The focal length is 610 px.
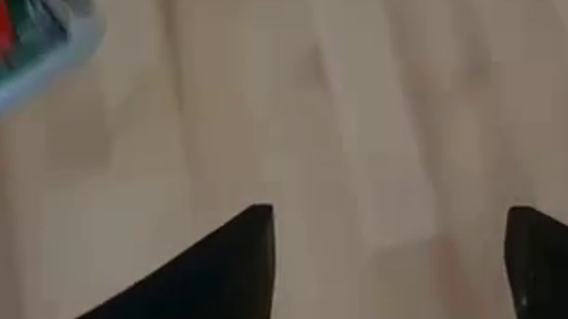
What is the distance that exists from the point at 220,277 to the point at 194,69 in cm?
31.2

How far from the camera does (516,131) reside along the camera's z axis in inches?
12.62

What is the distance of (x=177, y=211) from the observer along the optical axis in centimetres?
36.1

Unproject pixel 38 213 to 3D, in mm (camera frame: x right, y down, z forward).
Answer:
(-148, 32, 385)

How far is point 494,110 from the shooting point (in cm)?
32.6

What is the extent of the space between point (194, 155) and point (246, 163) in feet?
0.108

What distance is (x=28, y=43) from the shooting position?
0.118 m

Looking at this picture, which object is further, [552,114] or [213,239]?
[552,114]

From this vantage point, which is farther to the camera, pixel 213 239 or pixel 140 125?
pixel 140 125

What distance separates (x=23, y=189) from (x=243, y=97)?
0.149m

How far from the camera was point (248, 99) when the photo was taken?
364 millimetres

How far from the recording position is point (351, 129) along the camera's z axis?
34.5 cm

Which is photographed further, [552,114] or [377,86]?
[377,86]

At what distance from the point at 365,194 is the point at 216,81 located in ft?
0.380

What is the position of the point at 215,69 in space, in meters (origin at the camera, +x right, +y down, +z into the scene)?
(-0.041, -0.055, 0.374)

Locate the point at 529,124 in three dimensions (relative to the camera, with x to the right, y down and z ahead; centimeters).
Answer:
(13.5, -1.9, 31.9)

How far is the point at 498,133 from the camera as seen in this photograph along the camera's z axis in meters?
0.323

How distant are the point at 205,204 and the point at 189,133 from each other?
4.5 cm

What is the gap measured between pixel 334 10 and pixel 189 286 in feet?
1.016

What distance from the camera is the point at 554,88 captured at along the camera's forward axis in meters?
0.320

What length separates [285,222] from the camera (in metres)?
0.343

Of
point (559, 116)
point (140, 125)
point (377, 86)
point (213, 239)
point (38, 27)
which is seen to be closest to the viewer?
point (213, 239)

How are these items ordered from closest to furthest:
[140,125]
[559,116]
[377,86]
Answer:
[559,116] < [377,86] < [140,125]
